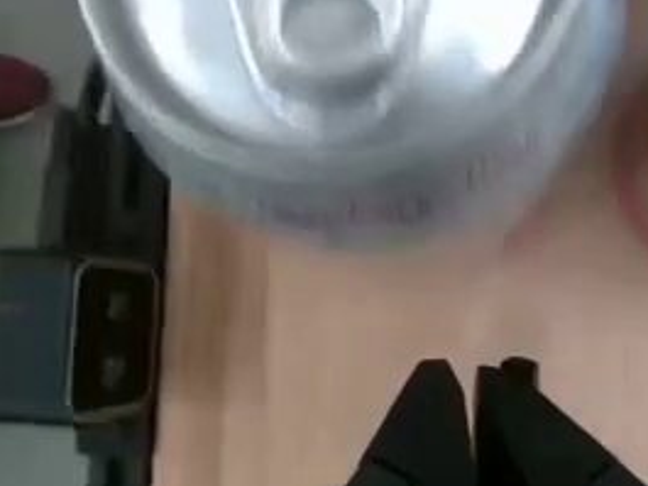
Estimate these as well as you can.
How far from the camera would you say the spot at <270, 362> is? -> 20.3cm.
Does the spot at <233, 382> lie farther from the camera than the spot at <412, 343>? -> Yes.
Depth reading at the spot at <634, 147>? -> 18.6cm.
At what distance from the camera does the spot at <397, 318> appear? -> 19.7cm.
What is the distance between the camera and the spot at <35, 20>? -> 126.0cm.
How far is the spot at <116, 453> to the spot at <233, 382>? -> 4.3cm.
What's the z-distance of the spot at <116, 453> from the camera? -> 24.8cm.
